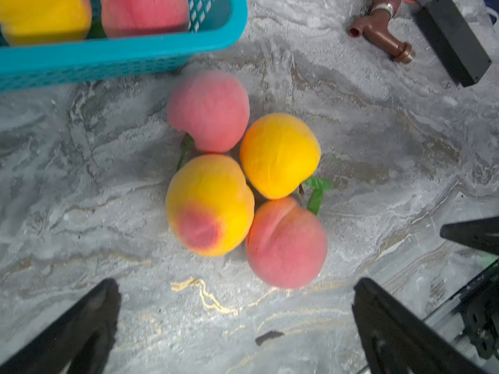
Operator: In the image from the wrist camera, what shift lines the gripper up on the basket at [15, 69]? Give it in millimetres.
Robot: left by 121, then up by 66
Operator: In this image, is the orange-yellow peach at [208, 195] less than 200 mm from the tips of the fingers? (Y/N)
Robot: Y
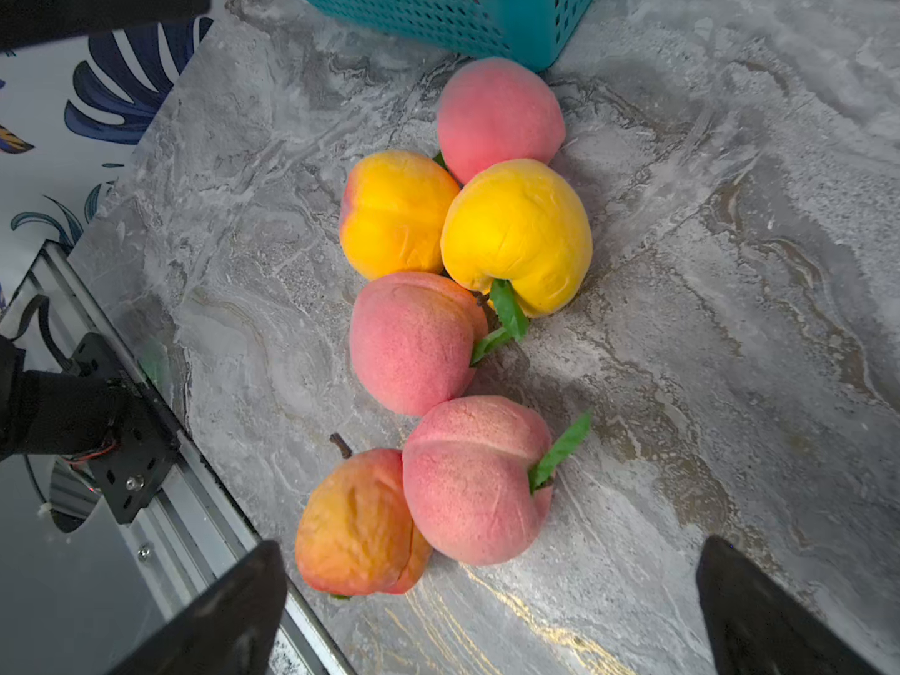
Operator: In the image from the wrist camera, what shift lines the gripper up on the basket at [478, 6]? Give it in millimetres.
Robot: left by 13, then up by 136
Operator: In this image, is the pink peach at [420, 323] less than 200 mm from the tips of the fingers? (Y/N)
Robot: Y
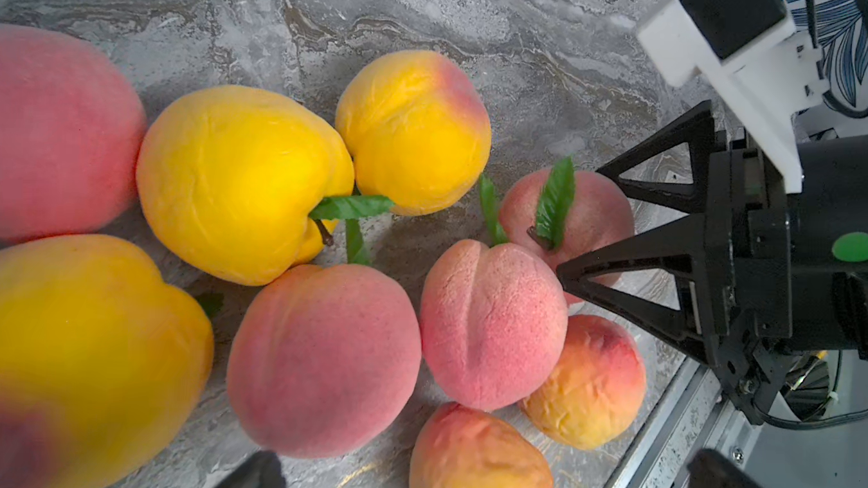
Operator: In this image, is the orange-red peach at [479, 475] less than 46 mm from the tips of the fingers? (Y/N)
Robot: N
